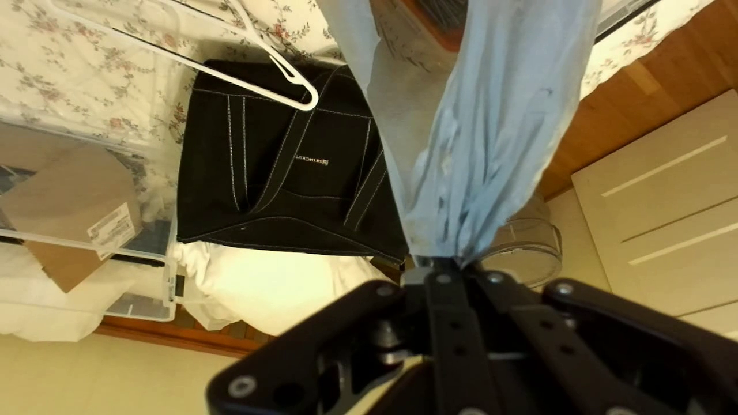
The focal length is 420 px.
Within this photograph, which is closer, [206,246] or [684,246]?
[206,246]

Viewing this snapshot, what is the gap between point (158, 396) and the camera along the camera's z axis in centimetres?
148.8

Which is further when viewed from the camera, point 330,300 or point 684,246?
point 684,246

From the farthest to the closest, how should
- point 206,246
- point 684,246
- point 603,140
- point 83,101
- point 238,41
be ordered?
point 603,140
point 684,246
point 206,246
point 83,101
point 238,41

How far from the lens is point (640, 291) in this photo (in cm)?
166.7

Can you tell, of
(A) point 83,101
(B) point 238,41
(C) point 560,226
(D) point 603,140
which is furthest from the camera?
(C) point 560,226

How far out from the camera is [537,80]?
0.433ft

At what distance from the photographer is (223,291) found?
1.03m

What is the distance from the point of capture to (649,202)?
5.791 ft

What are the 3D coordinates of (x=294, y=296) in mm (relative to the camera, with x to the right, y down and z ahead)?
(-195, 220, 1073)

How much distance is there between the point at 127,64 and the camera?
75.8cm

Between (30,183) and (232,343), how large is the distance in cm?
101.1

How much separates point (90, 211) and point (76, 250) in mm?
121

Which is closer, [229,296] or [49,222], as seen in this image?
[49,222]

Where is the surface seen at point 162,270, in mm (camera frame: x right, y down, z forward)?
(-590, 169, 1192)

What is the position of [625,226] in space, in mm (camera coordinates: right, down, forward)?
(1082, 72, 1807)

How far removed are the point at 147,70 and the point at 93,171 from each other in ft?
0.89

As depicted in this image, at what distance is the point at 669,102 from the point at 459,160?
81.10 inches

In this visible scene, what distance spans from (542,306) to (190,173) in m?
0.75

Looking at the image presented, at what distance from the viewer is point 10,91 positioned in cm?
80.6

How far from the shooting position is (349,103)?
28.17 inches

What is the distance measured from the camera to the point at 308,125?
71.6 centimetres

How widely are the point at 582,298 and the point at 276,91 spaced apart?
64.1 centimetres
